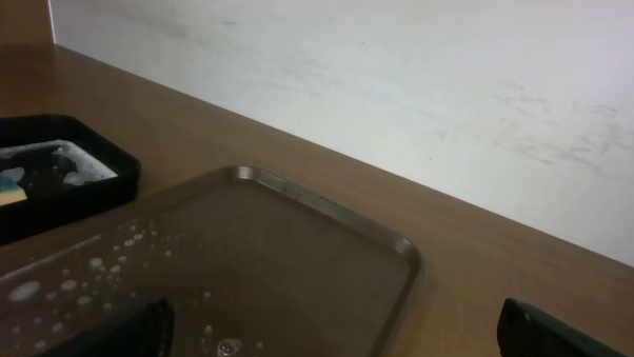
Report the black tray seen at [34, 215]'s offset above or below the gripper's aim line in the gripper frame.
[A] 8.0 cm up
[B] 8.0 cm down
B
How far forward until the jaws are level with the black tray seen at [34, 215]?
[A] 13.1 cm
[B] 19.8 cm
B
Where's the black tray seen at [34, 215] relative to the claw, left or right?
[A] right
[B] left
B
